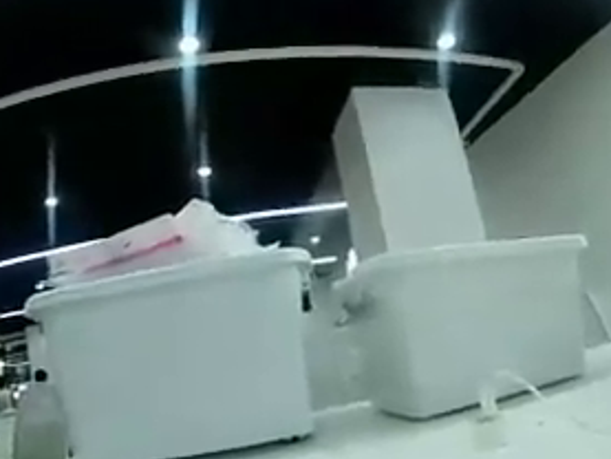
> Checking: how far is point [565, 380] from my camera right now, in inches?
26.4 inches
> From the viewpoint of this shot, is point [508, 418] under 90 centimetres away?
yep
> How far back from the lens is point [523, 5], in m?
2.647 metres
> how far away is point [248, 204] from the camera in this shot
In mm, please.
5235 millimetres
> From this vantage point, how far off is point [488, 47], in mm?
3110 millimetres
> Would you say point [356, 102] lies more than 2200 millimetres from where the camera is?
yep
